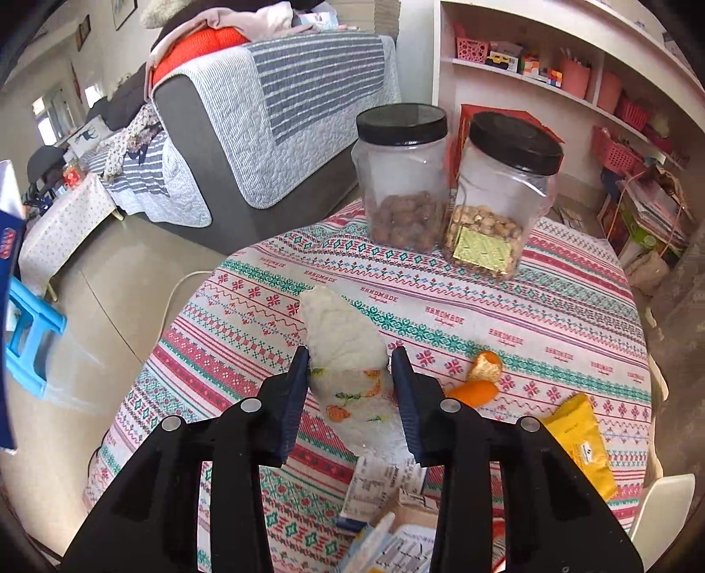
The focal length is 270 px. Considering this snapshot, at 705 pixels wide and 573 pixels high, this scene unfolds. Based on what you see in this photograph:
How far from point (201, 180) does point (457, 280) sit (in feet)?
1.594

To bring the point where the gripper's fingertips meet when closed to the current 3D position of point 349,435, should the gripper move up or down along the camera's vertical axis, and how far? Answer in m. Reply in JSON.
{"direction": "down", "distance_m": 0.034}

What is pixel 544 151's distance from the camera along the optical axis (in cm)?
16.1

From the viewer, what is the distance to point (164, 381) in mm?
230

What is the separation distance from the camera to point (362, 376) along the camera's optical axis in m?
0.107

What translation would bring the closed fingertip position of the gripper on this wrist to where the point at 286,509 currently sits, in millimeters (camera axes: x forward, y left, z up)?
(32, 55, -143)

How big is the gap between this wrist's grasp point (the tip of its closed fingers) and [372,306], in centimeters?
14.7

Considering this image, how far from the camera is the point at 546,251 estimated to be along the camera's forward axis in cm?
30.0

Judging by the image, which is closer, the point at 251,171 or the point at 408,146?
the point at 408,146

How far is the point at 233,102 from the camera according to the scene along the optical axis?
1.023 feet

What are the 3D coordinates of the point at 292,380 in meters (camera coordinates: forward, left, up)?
(0.093, 0.022, -0.034)

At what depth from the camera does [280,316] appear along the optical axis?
0.276 meters

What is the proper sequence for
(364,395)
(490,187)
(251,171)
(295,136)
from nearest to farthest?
(364,395) < (490,187) < (251,171) < (295,136)

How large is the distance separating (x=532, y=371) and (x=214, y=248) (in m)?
0.749

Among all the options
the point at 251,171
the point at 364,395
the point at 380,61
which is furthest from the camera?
the point at 380,61

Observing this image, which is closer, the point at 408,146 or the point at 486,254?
the point at 408,146

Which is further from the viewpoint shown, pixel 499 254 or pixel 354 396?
pixel 499 254

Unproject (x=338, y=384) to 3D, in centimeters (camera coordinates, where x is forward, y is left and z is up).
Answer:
(10.7, 0.6, -4.0)

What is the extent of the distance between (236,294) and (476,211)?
279 mm

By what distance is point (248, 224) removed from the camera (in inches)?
19.07

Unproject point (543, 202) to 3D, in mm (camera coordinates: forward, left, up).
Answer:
(192, -171, 77)

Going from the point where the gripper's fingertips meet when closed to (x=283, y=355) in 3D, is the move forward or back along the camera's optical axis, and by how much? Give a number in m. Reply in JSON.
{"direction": "forward", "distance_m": 0.119}

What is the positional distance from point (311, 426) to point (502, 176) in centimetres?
26.6

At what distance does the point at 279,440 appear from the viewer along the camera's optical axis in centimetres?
6.7

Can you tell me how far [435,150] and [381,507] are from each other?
0.300 meters

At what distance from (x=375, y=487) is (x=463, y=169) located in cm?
27.9

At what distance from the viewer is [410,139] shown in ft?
0.690
